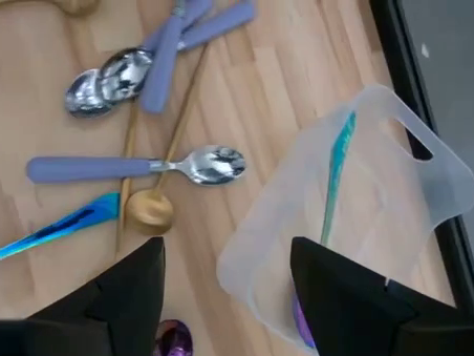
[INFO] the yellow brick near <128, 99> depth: No yellow brick in view.
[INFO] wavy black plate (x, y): Wavy black plate not visible.
